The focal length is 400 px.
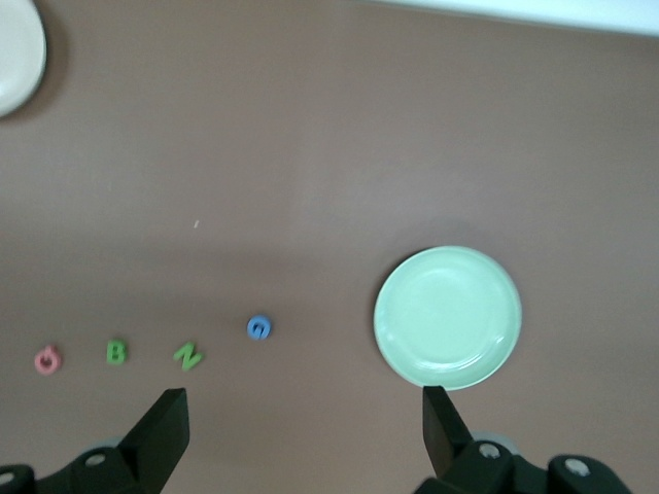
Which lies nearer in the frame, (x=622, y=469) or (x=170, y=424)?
(x=170, y=424)

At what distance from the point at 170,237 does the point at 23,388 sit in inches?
12.42

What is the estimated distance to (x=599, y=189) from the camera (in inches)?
21.62

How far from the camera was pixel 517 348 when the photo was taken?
1.853ft

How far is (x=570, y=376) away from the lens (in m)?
0.566

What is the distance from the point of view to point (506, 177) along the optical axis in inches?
21.67

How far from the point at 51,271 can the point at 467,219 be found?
59.6cm

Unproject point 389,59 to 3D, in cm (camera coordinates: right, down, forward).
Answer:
(7.9, -26.0, 54.3)

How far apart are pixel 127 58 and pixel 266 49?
7.62 inches

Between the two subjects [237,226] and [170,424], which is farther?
[237,226]

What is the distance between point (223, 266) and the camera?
0.563 m

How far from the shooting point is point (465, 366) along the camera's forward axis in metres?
0.560

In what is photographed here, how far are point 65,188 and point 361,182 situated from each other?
0.419m

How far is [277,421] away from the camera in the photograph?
0.576m

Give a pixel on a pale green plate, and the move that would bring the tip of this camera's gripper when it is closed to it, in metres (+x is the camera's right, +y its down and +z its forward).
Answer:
[447,316], offset (0.173, 0.036, 0.396)

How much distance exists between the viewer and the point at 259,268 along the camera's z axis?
22.15 inches

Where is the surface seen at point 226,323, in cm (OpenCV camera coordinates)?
(-15.1, 10.7, 56.8)
